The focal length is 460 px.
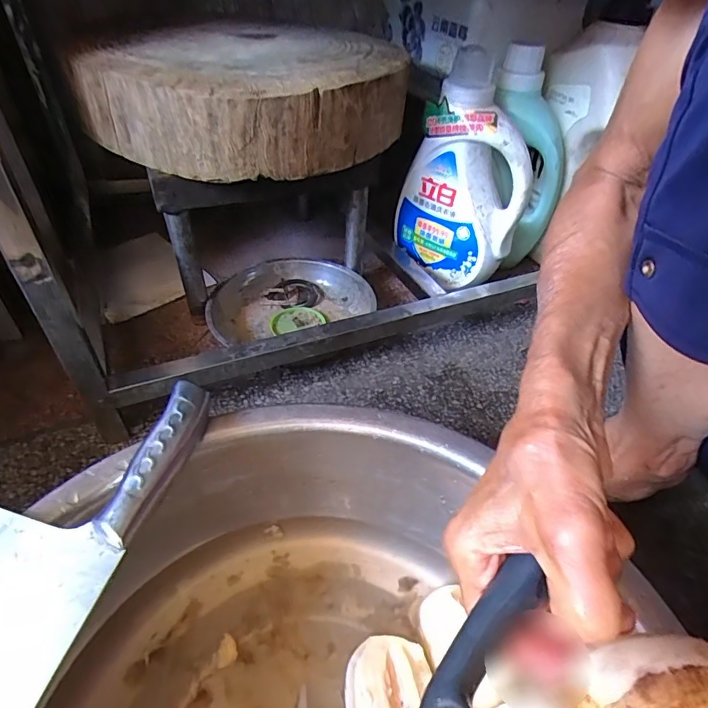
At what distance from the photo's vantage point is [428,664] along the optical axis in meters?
0.319

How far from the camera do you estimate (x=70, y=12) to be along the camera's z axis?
2.343 ft

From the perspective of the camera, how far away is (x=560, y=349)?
0.780 feet

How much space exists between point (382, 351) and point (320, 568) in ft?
0.945

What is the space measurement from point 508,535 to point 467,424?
0.318 m

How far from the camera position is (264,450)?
1.196 feet

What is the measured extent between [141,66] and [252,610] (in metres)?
0.505

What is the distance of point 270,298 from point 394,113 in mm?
288

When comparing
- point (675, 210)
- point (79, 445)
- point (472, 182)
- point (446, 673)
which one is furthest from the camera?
point (472, 182)

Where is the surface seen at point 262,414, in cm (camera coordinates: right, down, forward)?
(-7.1, 4.8, 36.0)

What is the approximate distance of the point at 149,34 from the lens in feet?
1.754

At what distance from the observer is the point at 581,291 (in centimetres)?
26.8

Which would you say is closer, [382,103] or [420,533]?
[420,533]

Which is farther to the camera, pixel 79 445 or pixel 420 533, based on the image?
pixel 79 445

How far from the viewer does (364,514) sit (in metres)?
0.394

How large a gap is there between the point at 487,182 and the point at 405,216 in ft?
0.414

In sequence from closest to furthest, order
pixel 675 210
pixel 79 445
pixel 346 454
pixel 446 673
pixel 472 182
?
pixel 446 673
pixel 675 210
pixel 346 454
pixel 79 445
pixel 472 182

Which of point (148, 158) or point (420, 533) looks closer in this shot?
point (420, 533)

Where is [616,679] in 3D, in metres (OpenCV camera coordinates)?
(0.092, 0.115, 0.163)

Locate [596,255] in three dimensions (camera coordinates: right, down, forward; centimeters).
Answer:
(14.8, -6.0, 28.1)

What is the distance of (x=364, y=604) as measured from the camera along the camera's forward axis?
1.207ft

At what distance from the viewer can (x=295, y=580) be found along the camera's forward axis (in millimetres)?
375

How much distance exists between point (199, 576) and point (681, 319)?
1.214 feet
